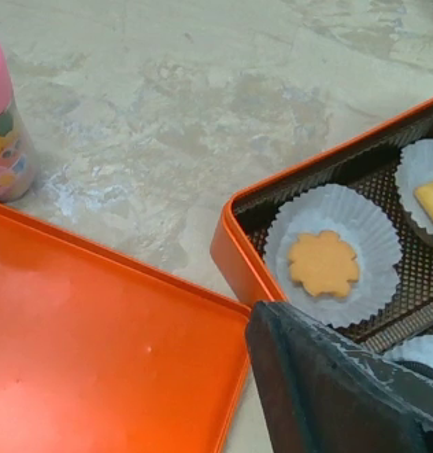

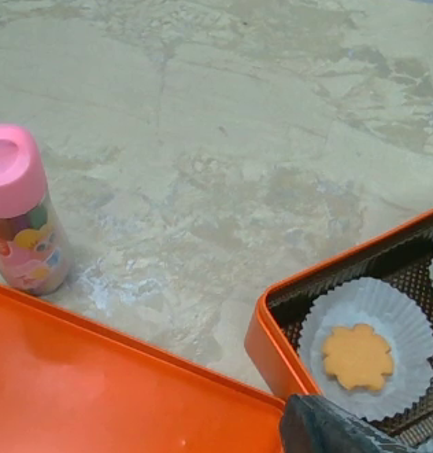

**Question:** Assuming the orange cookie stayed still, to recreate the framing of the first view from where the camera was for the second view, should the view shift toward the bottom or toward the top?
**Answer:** toward the bottom

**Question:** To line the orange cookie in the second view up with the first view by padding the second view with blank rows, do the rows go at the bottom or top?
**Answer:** bottom

